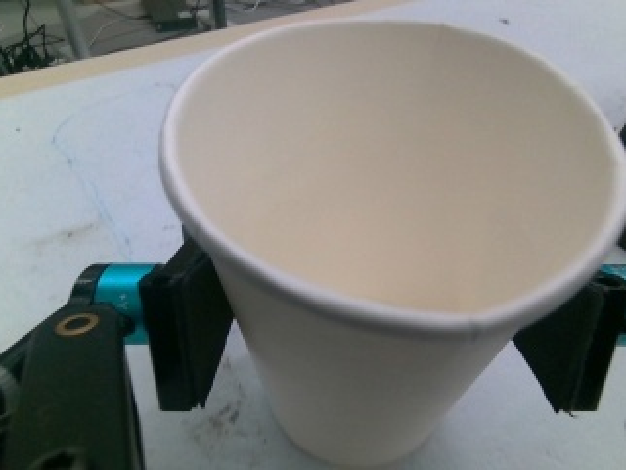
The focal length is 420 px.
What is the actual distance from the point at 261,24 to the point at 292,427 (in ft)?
1.090

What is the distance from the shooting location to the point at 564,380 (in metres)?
0.078

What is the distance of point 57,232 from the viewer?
17.0cm

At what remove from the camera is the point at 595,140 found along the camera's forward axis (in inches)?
2.40

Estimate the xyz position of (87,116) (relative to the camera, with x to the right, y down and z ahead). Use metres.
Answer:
(-0.122, -0.064, 0.231)

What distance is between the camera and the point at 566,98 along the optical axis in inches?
2.60

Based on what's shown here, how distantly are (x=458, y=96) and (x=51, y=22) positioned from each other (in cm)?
216.7

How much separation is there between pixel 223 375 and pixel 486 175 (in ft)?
0.308

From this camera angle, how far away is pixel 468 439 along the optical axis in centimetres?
11.7

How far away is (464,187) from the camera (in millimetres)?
88

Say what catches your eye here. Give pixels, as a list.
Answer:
- paper cup (382, 243)

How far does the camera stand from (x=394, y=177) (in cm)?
9.6

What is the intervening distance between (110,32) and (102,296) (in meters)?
2.050

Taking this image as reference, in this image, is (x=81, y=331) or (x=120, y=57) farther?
(x=120, y=57)

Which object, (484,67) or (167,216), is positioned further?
(167,216)

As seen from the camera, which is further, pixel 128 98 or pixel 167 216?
pixel 128 98

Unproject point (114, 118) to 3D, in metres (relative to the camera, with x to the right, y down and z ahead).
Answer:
(-0.107, -0.063, 0.230)

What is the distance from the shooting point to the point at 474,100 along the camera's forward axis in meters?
0.080
